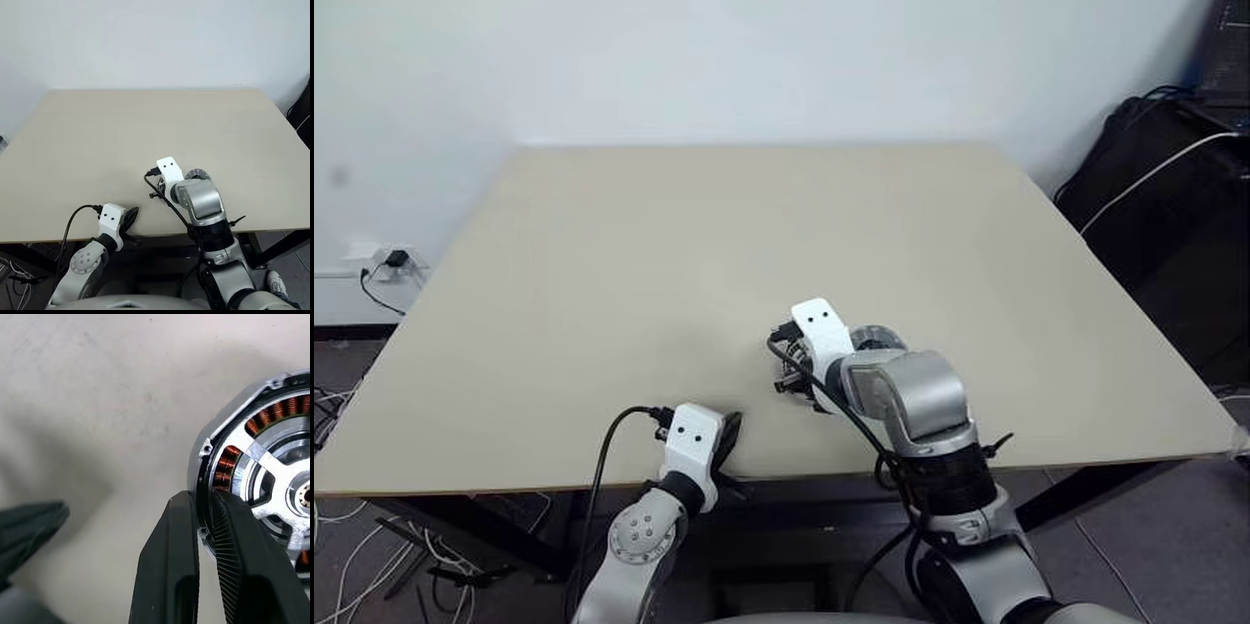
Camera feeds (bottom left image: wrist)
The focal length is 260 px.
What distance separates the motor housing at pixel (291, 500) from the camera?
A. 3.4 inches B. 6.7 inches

A. 3.4 inches

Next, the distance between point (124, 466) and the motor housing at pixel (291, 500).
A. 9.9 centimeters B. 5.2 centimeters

A. 9.9 centimeters

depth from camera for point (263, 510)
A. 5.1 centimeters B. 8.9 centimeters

B. 8.9 centimeters

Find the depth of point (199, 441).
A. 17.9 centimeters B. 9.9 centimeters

B. 9.9 centimeters

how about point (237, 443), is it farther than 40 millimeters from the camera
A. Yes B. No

A. Yes

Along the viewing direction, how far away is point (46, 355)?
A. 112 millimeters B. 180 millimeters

B. 180 millimeters

